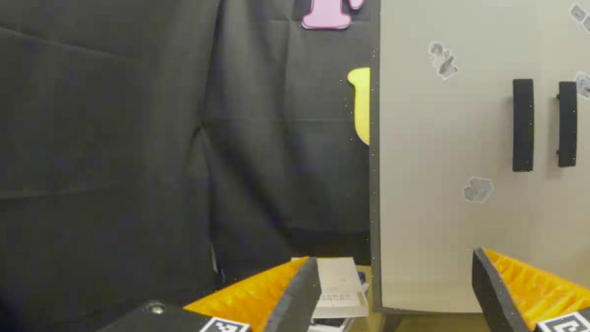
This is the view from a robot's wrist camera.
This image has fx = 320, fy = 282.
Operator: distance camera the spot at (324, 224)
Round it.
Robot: 1.02 m
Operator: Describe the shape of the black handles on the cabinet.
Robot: They are straight, narrow vertical bars.
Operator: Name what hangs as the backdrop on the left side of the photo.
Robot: Dark, wrinkled fabric
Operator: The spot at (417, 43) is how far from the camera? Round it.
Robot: 0.41 m
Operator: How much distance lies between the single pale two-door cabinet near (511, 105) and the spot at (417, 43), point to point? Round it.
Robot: 0.18 m
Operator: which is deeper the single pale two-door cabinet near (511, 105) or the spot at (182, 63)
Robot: the spot at (182, 63)
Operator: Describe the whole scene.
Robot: A pale cabinet with black handles and a few grey sticker-like patches stands on the right, beside a dark, creased cloth backdrop. Parts of a pink shape and a yellow shape show near the cabinet's left edge, and a pale, flat box-like object lies low down near the middle. The gripper's two orange-and-black fingers reach in from the bottom of the view.
